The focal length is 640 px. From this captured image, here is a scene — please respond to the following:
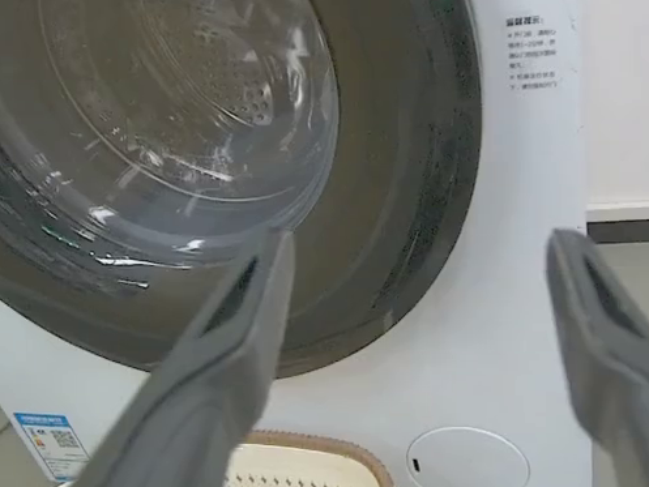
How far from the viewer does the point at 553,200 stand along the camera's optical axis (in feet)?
1.40

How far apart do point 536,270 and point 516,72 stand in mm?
149

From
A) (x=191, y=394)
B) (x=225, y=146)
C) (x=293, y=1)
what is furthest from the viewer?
(x=225, y=146)

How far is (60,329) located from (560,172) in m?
0.44

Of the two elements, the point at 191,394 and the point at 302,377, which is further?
the point at 302,377

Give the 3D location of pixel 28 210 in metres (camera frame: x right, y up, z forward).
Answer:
(-0.246, 0.028, 0.568)

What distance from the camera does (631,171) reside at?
923 mm

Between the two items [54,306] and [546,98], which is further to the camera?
[54,306]

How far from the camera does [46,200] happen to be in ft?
1.89

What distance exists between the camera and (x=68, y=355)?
26.15 inches

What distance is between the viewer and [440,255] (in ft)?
1.43

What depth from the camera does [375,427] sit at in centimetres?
59.9

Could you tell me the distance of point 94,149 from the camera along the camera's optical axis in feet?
1.92

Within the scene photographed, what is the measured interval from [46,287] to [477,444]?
40.0 cm

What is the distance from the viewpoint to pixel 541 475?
57.8 centimetres

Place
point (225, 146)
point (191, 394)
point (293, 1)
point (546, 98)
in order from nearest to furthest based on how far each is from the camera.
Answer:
1. point (191, 394)
2. point (546, 98)
3. point (293, 1)
4. point (225, 146)

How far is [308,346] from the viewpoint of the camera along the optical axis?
52.2 cm

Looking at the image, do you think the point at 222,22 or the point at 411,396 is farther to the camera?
the point at 411,396

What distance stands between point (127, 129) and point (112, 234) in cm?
9.2

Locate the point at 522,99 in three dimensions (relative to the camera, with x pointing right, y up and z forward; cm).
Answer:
(12.7, 9.2, 39.6)

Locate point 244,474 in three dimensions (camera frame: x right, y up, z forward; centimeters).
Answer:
(-7.4, -22.1, 63.5)

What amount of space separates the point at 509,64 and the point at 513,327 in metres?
0.21

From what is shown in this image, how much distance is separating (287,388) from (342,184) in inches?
9.00
